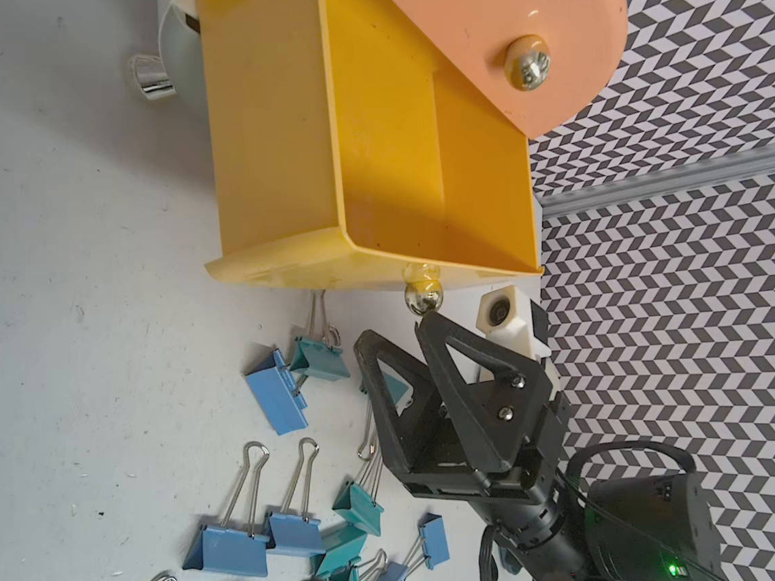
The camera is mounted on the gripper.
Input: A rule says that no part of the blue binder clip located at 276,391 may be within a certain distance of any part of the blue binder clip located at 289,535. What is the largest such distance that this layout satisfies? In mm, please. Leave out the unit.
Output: 30
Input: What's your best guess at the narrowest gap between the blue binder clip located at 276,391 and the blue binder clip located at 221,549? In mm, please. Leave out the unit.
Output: 24
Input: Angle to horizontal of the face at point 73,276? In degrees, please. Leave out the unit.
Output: 0
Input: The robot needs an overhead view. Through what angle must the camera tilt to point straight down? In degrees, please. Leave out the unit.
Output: 55
